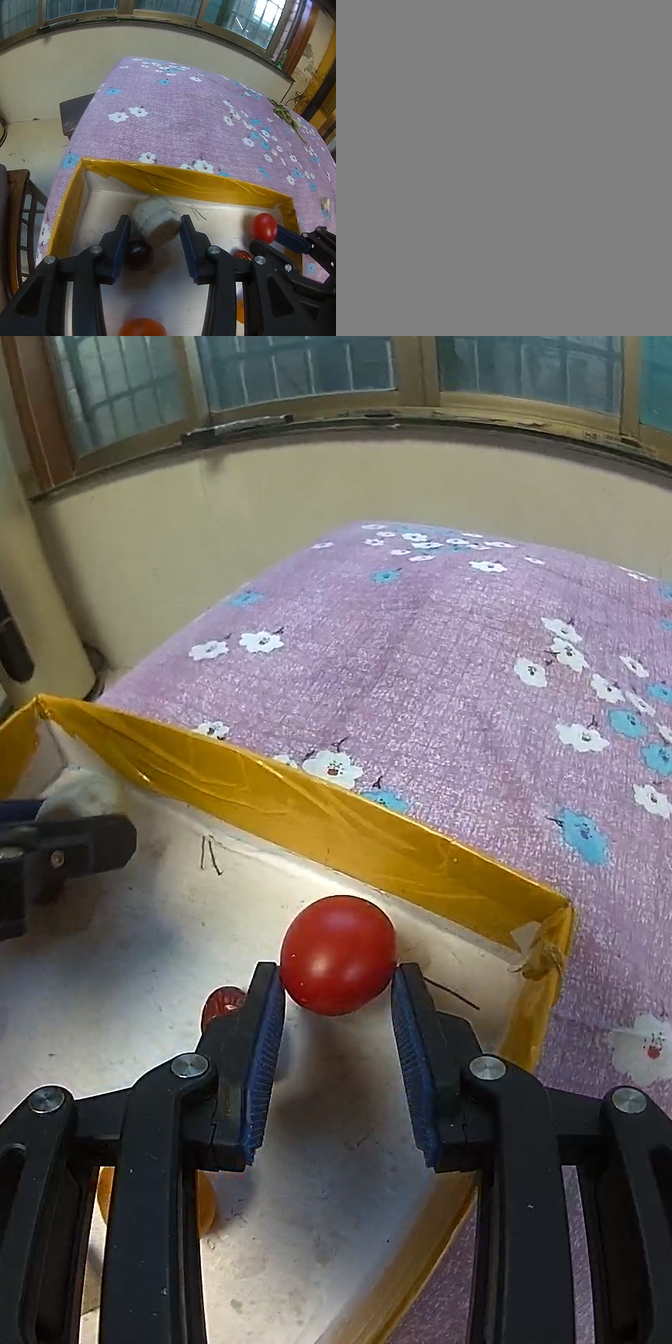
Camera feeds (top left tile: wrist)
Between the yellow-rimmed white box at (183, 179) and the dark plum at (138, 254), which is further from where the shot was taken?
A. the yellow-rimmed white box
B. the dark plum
A. the yellow-rimmed white box

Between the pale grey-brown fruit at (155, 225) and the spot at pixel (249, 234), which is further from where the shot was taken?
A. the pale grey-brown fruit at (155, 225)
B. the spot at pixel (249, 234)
B. the spot at pixel (249, 234)

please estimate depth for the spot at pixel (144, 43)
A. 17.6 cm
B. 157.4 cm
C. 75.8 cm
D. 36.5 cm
C. 75.8 cm

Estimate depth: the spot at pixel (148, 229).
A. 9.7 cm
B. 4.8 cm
A. 9.7 cm

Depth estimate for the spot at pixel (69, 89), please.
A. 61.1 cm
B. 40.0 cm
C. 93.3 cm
C. 93.3 cm

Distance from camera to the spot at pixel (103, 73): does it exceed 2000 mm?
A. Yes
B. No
B. No

